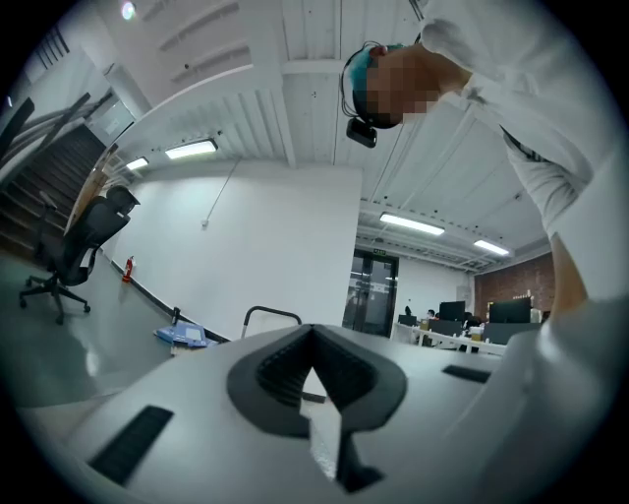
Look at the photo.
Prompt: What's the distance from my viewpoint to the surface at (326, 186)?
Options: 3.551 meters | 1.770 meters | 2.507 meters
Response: 1.770 meters

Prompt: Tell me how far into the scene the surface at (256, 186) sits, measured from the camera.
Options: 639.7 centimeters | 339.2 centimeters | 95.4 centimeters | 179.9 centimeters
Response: 179.9 centimeters

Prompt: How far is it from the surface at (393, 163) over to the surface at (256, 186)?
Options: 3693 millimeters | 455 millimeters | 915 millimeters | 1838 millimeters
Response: 1838 millimeters

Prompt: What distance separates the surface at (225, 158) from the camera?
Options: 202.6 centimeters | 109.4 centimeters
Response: 202.6 centimeters

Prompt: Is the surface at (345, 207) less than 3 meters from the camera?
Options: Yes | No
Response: Yes

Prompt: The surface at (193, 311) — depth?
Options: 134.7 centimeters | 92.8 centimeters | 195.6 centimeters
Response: 134.7 centimeters

